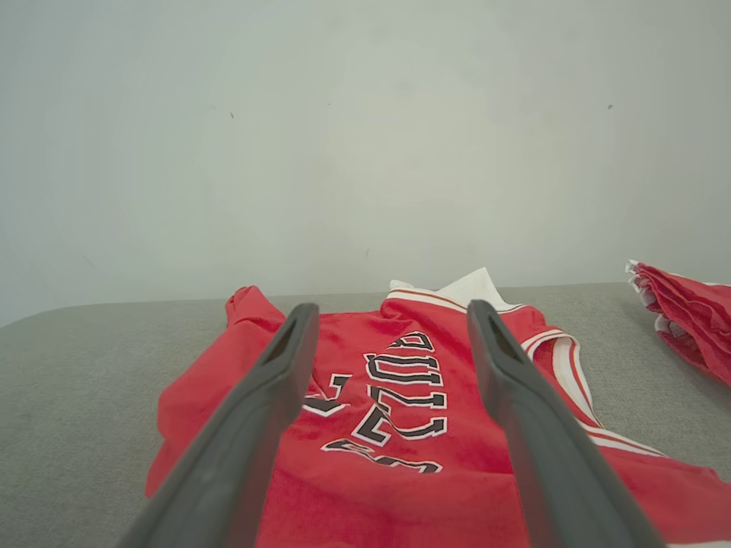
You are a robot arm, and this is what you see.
As far as I can tell, the surface at [703, 321] is 248 mm from the camera.
As far as I can tell, the surface at [454, 341] is 315 mm from the camera.
As far as I can tell, the surface at [446, 208] is 589 mm from the camera.
As far as I can tell, the surface at [162, 245] is 727 mm from the camera.
As far as I can tell, the surface at [703, 437] is 212 mm from the camera.
As far as I can tell, the surface at [572, 434] is 63 mm from the camera.
